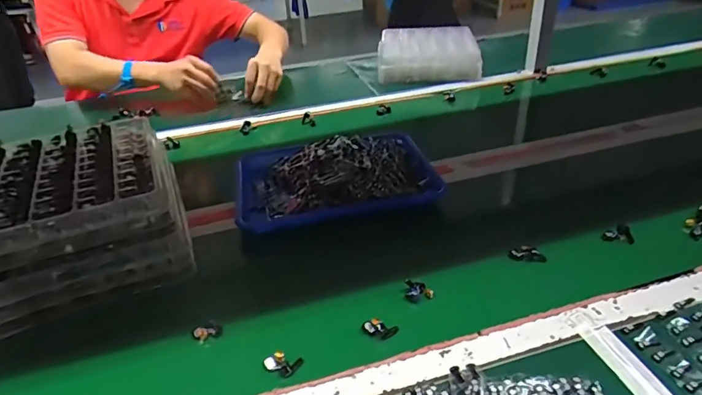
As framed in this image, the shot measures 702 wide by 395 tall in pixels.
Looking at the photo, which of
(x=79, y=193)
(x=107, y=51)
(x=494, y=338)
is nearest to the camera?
(x=494, y=338)

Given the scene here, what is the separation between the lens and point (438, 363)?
1.687ft

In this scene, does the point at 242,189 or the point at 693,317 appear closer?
the point at 693,317

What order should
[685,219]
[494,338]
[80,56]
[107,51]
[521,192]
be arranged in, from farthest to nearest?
[521,192] > [107,51] > [80,56] > [685,219] > [494,338]

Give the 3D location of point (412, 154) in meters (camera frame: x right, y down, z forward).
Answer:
(0.107, -0.075, 0.819)

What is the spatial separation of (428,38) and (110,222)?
3.305 ft

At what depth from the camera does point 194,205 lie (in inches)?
56.29

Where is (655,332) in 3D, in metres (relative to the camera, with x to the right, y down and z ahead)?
(0.336, 0.150, 0.524)

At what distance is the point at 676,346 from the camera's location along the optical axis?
50.9 centimetres

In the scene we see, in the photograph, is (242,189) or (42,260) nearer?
(42,260)

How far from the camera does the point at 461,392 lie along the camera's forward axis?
47.0 centimetres

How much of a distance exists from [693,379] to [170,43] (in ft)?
4.402

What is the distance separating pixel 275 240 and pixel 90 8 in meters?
0.926

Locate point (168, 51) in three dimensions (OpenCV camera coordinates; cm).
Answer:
(-50.8, -40.6, 131.9)

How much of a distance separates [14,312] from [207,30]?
0.964 m

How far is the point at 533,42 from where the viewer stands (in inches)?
46.76

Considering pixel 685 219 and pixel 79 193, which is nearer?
pixel 79 193

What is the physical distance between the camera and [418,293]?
1.949ft

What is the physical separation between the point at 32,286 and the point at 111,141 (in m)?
0.239

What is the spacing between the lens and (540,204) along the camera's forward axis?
138.8cm

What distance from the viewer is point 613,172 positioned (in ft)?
3.341

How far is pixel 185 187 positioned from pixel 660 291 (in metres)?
1.209

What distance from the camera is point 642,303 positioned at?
569mm
